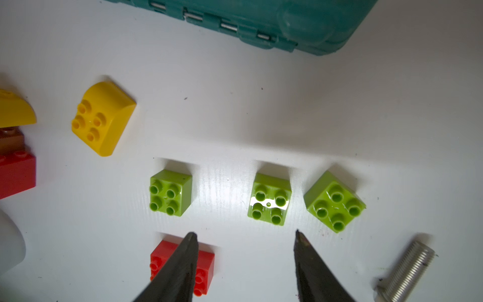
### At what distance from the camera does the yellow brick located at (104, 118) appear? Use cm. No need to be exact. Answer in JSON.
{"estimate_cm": 15}

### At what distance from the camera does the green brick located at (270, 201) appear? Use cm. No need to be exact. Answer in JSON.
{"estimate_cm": 14}

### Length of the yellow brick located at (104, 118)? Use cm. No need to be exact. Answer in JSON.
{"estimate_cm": 6}

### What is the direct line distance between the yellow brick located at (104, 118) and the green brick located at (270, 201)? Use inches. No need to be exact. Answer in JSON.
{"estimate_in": 6}

